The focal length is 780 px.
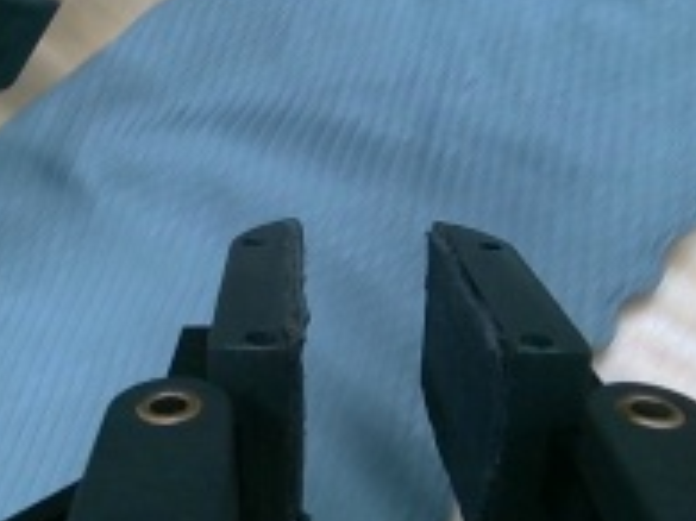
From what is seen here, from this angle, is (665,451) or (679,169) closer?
(665,451)

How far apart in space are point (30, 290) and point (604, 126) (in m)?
0.117

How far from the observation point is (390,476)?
124mm

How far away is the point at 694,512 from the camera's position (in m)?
0.059

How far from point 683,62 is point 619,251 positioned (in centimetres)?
4.8

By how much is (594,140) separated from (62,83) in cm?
11.5

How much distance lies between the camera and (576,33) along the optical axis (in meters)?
0.168

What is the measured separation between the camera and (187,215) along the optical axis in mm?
150

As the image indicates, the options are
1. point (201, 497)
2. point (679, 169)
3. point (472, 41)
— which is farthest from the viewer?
point (472, 41)

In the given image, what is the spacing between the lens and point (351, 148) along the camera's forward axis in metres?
0.159

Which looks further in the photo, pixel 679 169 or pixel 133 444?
pixel 679 169

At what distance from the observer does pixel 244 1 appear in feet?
0.598

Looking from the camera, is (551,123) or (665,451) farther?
(551,123)

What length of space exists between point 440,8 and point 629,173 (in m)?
0.058

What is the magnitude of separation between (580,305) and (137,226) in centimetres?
8.4

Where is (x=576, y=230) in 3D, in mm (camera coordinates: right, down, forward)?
(42, -6, 145)

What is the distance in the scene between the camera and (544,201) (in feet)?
0.488

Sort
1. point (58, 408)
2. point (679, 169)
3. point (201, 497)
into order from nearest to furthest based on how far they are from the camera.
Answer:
point (201, 497)
point (58, 408)
point (679, 169)

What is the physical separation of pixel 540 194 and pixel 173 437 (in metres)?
0.104

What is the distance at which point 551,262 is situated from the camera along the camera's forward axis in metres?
0.142

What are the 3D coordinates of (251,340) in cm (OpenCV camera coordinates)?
(-0.9, 0.7, 7.1)

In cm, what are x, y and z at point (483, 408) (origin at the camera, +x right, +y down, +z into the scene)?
(1.4, 1.5, 8.0)

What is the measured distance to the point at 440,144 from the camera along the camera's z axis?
0.158m
